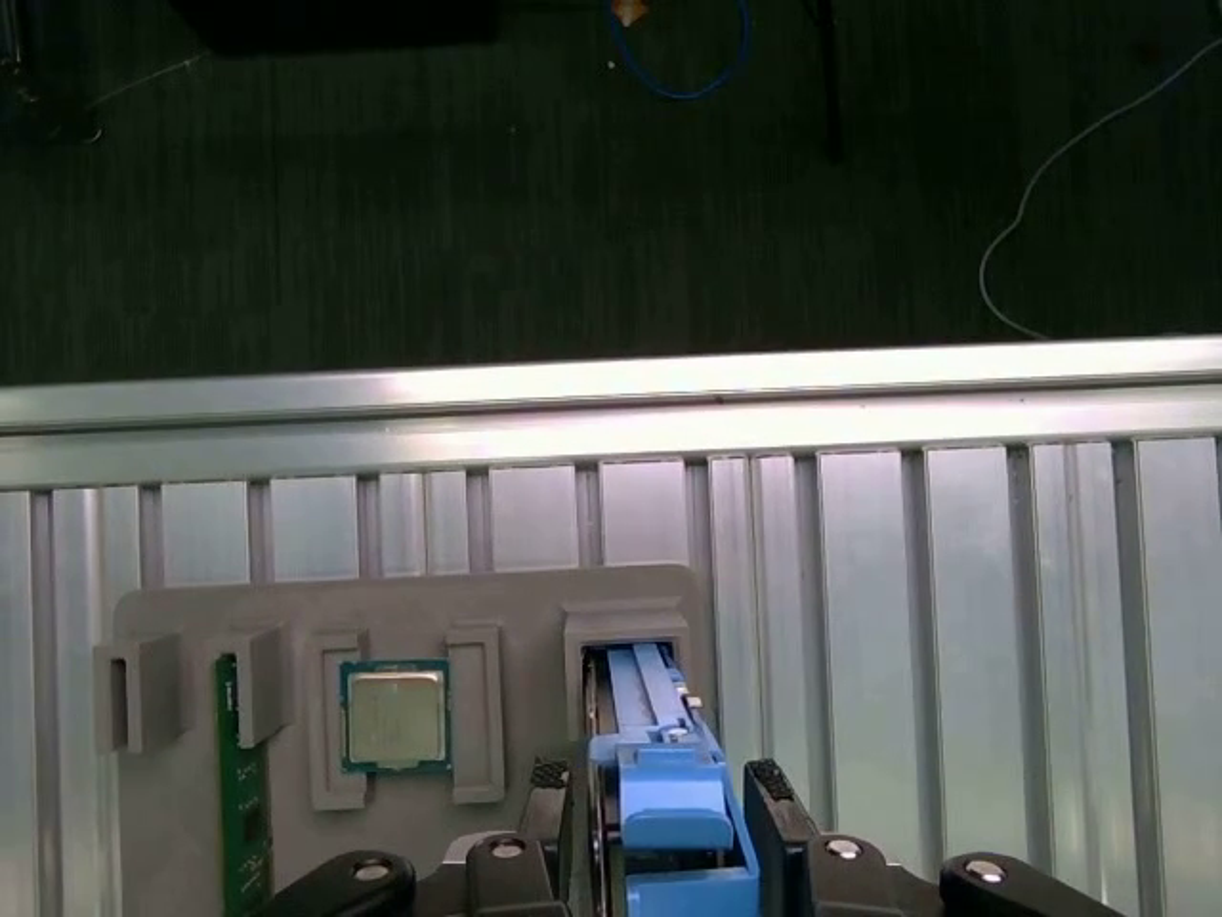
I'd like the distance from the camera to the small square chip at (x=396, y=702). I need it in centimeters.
25.0

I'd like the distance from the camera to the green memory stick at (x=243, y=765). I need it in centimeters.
24.5

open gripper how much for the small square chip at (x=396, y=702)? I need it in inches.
1.3

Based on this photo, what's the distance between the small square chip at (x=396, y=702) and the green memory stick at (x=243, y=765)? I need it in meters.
0.053

